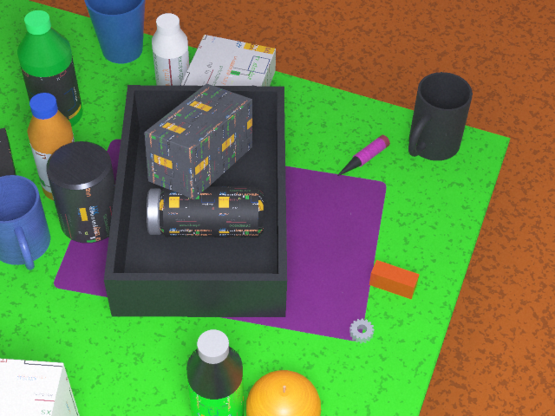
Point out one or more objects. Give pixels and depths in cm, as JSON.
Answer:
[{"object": "gear", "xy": [362, 335], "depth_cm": 111.6}, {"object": "bottle", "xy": [49, 65], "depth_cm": 122.5}]

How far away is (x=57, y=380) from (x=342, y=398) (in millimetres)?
328

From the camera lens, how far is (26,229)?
113.7 centimetres

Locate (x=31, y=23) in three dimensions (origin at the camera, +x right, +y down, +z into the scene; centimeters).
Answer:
(-29.8, -22.3, 119.8)

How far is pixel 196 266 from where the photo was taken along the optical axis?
1179 millimetres

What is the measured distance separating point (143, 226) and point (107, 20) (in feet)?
0.982

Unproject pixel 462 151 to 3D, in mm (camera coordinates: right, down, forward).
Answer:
(244, -75, 1304)

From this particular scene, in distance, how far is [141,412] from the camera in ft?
3.489

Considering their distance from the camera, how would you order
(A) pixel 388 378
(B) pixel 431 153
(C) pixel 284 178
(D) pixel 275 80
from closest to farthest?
(A) pixel 388 378 < (C) pixel 284 178 < (B) pixel 431 153 < (D) pixel 275 80

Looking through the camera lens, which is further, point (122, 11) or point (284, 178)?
point (122, 11)

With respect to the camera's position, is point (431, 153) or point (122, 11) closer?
point (431, 153)

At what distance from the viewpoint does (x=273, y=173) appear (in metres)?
1.270

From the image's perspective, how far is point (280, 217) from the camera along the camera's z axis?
113.6 centimetres

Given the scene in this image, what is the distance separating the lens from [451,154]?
1.291 metres

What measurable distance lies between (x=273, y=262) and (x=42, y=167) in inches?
11.88

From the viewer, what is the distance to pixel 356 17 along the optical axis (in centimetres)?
253.0

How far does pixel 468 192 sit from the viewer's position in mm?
1261

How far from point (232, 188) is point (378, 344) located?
252 mm
